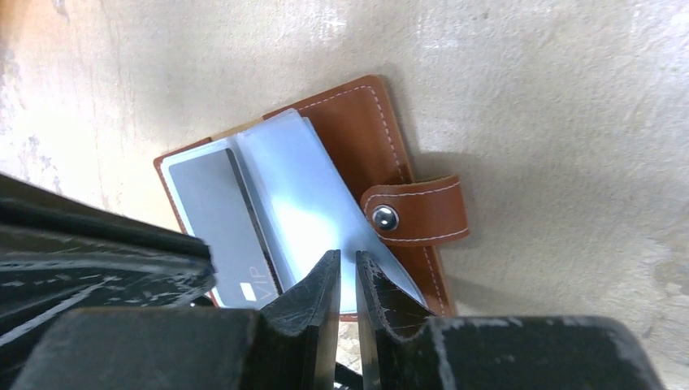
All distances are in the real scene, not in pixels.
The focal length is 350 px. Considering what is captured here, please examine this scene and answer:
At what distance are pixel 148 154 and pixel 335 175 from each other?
147 mm

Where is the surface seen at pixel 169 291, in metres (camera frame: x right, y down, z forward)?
(-0.062, 0.031, 0.120)

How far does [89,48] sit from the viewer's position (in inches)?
8.38

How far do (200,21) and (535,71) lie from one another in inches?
5.64

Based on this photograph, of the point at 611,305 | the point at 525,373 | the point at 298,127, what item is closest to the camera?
the point at 525,373

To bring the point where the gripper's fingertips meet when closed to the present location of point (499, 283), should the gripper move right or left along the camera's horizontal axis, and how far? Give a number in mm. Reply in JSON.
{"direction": "right", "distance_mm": 56}

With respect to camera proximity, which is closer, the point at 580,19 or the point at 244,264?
the point at 580,19

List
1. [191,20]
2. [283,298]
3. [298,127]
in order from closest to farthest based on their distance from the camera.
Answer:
1. [283,298]
2. [298,127]
3. [191,20]

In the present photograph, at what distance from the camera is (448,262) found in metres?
0.137

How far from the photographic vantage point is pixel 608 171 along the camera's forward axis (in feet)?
0.329

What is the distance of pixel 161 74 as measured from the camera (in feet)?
0.614

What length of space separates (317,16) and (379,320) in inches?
4.36

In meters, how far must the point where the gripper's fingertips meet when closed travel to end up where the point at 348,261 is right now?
0.002

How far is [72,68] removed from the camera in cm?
23.1

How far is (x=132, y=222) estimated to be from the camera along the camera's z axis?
119mm

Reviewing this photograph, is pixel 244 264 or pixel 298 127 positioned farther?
pixel 244 264

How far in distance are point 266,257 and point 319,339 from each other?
0.371ft

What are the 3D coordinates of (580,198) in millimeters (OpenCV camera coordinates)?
(70, 0, 106)

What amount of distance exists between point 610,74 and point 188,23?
170mm

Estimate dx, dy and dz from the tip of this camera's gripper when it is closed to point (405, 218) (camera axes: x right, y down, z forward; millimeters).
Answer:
(20, -20, -28)

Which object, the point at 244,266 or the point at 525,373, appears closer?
the point at 525,373

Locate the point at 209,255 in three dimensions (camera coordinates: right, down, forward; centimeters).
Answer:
(-5.4, 2.1, 13.4)

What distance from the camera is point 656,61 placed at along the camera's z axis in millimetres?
87

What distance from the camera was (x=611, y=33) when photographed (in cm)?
9.0

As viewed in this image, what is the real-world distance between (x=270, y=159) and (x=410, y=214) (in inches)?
2.68

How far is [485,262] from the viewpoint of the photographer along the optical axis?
129mm

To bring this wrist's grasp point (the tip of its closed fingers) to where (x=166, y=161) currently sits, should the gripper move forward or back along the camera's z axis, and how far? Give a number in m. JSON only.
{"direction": "forward", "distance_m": 0.042}
